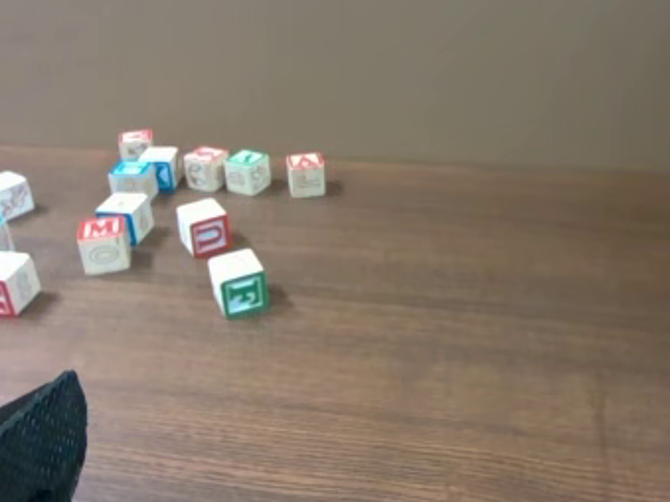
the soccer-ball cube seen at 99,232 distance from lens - 18 inches
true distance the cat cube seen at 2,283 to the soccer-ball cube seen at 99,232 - 3 inches
